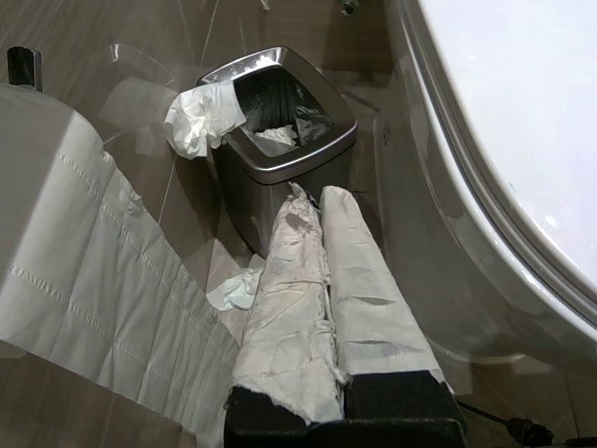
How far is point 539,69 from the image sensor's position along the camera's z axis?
1.389ft

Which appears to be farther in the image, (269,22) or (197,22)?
(269,22)

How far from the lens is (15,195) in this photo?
162mm

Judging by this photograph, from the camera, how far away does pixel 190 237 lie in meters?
0.687

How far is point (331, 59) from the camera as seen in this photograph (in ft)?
3.532

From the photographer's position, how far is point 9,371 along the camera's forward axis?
0.273m

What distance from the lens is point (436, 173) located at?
43.9 centimetres

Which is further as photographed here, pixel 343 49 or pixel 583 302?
pixel 343 49

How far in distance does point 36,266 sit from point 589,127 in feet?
1.406

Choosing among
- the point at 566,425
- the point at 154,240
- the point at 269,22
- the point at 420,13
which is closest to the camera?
the point at 154,240

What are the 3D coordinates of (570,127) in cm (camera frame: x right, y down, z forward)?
(23.3, -8.2, 38.9)

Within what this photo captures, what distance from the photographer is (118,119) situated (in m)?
0.417

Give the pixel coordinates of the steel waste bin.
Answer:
(281, 142)

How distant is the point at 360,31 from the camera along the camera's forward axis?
1.004 metres

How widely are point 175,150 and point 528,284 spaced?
446mm

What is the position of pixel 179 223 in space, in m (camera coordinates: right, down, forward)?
(-0.173, 0.000, 0.629)

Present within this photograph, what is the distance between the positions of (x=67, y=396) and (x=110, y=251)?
19.8 centimetres

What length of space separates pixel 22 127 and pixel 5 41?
129 millimetres
